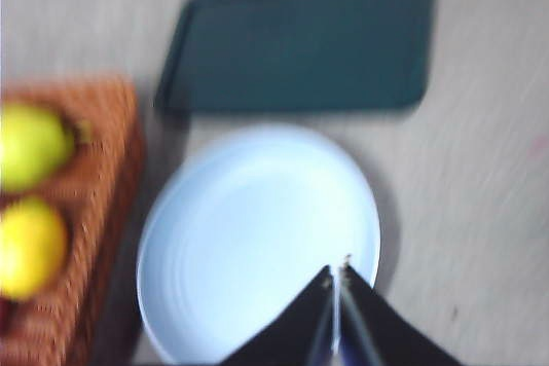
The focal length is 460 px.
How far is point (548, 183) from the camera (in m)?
0.315
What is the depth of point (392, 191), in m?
0.351
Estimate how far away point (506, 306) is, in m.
0.298
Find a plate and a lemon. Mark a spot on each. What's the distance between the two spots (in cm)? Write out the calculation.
Plate: pixel (253, 241), depth ≈ 37.4 cm
Lemon: pixel (32, 247), depth ≈ 38.9 cm
Offset in the image plane ≈ 18.7 cm
Depth offset = 38.9 - 37.4 = 1.5 cm
Total distance = √(offset in the image plane² + depth offset²) = √(18.7² + 1.5²) = 18.8 cm
